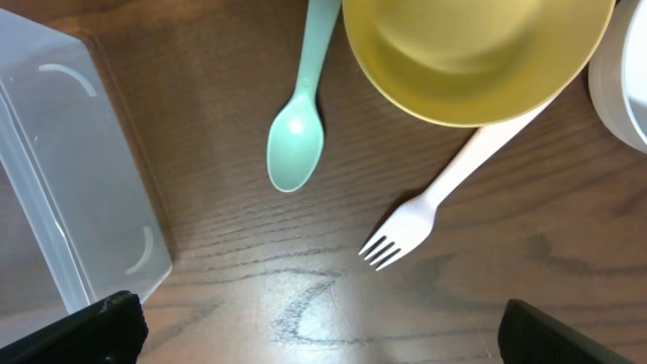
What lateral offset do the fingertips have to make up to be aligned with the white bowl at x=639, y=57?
Right: 178 mm.
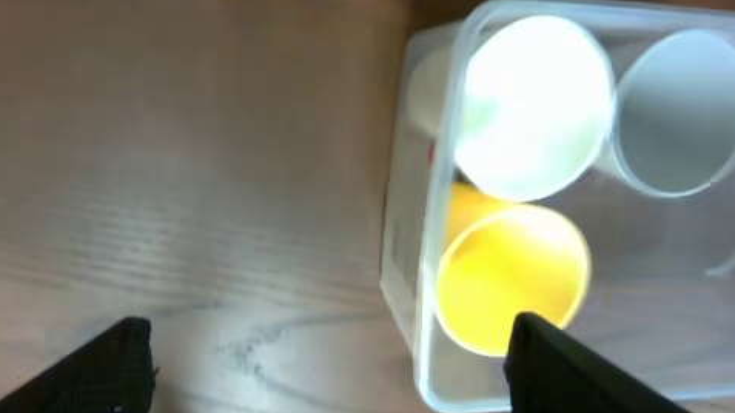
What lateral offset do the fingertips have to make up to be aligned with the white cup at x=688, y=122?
Right: 172 mm.
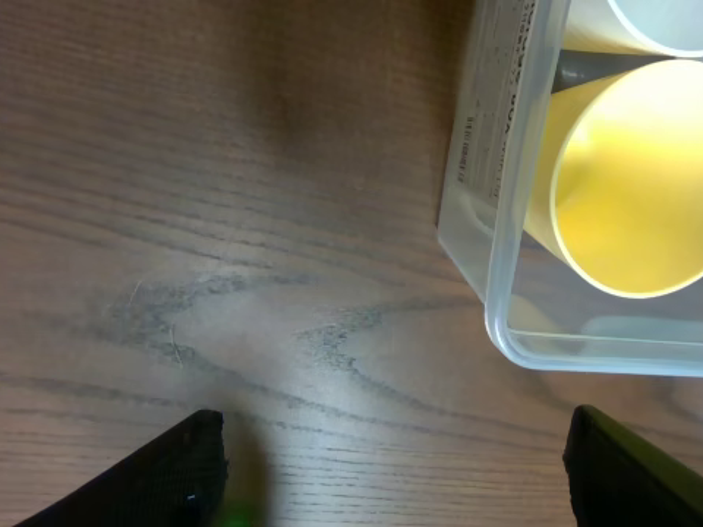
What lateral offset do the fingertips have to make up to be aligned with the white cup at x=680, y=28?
Right: 88 mm.
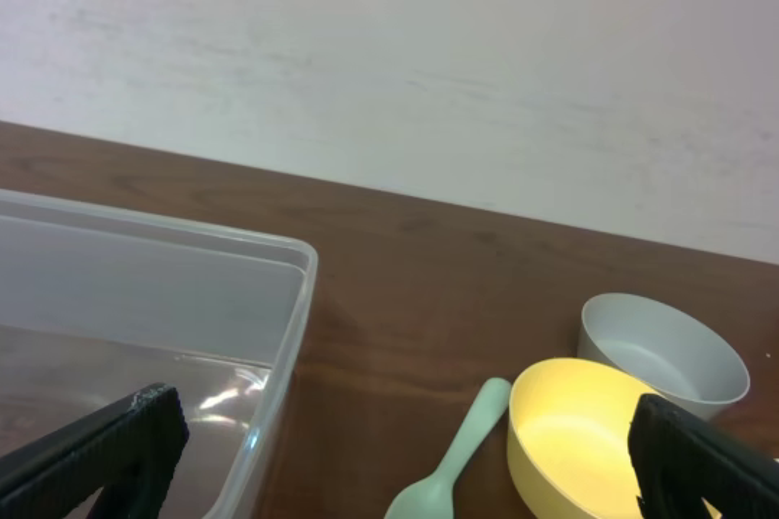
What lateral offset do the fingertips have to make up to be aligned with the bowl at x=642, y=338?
Right: 209 mm.
